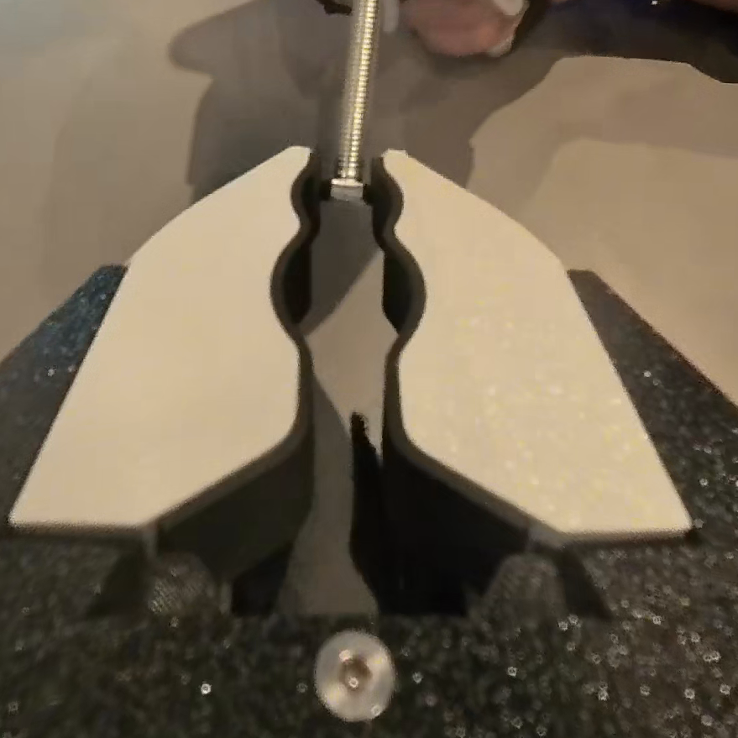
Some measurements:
Q1. what is distance of the spot at pixel (109, 630) to the camera
(in meters)
A1. 0.058m

Q2. Quick check: how far is the spot at pixel (505, 704) from the spot at pixel (522, 78)? (in meters)
A2. 0.233m

Q3. How far is the spot at pixel (522, 78) from where the picture was taken? (in meters)
A3. 0.240m

Q4. Is the spot at pixel (504, 274) nearer to the camera than the spot at pixel (560, 526), or the other way round?
A4. The spot at pixel (560, 526)

Q5. Calculate the distance from the spot at pixel (447, 511) to the spot at pixel (504, 274). (in meters)
A5. 0.036m

Q6. Measure how far the spot at pixel (109, 630) and the spot at pixel (560, 526) are from each other. (in meters)
A6. 0.040m

Q7. Can you tell how far the spot at pixel (447, 511) is from the camera? (in meters)
A7. 0.075m

Q8. Which lies at a shorter distance from the camera: the spot at pixel (269, 520) or the spot at pixel (505, 704)?
A8. The spot at pixel (505, 704)

